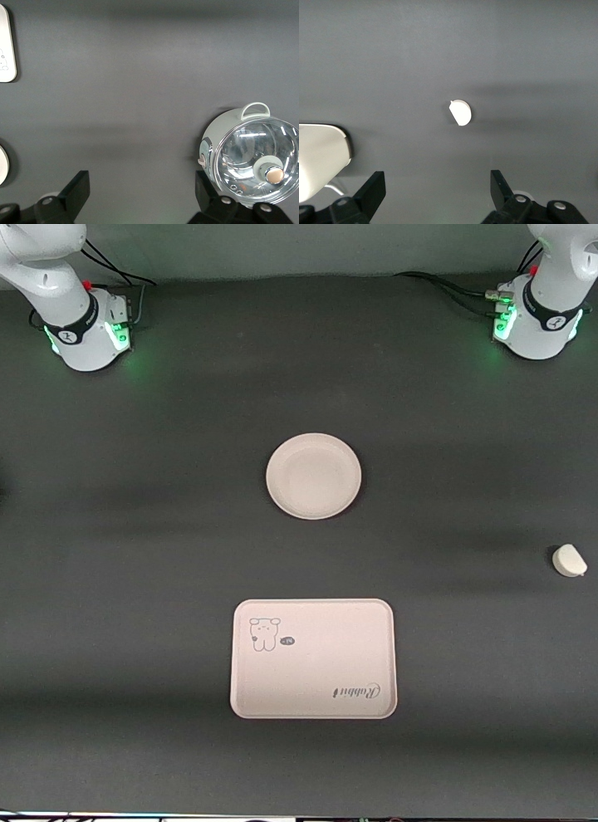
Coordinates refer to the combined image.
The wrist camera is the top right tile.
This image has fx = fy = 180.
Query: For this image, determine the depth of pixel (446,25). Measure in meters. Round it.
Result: roughly 0.40 meters
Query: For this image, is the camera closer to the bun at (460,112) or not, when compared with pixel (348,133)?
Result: yes
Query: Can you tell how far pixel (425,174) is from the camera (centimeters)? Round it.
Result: roughly 54 centimeters
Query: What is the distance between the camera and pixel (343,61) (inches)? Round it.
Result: roughly 17 inches
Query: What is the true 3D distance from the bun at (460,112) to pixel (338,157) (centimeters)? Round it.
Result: roughly 33 centimeters
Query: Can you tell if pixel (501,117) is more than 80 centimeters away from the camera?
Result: no
